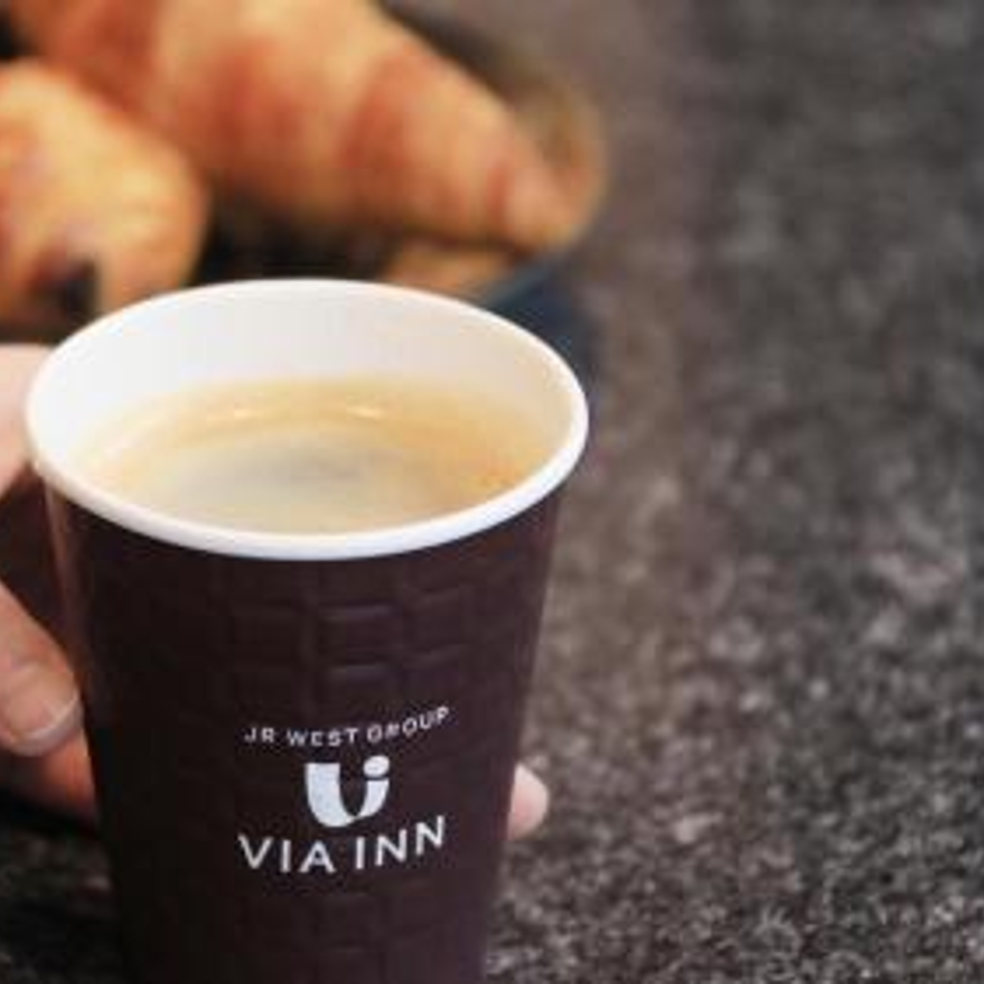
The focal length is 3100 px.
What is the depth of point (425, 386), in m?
0.47
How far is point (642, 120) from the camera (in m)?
0.81
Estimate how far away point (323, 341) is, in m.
0.48
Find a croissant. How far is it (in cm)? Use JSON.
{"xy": [5, 197], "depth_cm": 67.5}
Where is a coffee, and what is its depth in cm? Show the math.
Location: (309, 453)
Opposite edges: (82, 460), (534, 449)
Size in the image = sqrt((534 - 82)^2 + (460 - 449)^2) = 452 px
Physical size: about 6.9 cm
Distance from the camera = focal length * physical size / size in the image = 3100 * 6.9 / 452 = 47.3 cm
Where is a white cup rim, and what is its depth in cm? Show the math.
Location: (306, 541)
Opposite edges: (33, 442), (586, 435)
Size in the image = sqrt((586 - 33)^2 + (442 - 435)^2) = 553 px
Physical size: about 7.7 cm
Distance from the camera = focal length * physical size / size in the image = 3100 * 7.7 / 553 = 43.2 cm
